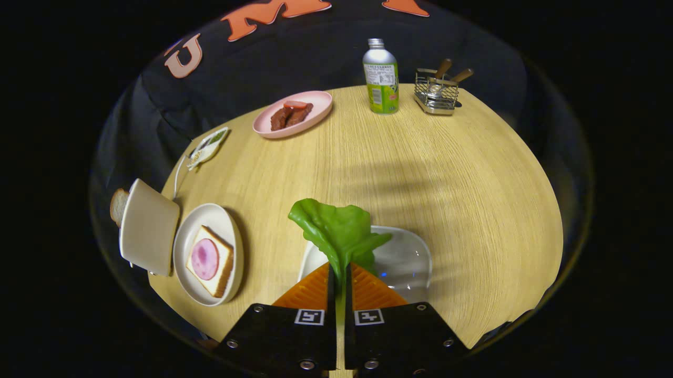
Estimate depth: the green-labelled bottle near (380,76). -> 21.1 centimetres.
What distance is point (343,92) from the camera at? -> 39.1 centimetres.
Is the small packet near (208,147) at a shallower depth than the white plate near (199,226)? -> No.
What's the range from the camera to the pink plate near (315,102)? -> 38.2 centimetres.
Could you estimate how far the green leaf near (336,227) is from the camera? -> 15.8 centimetres.
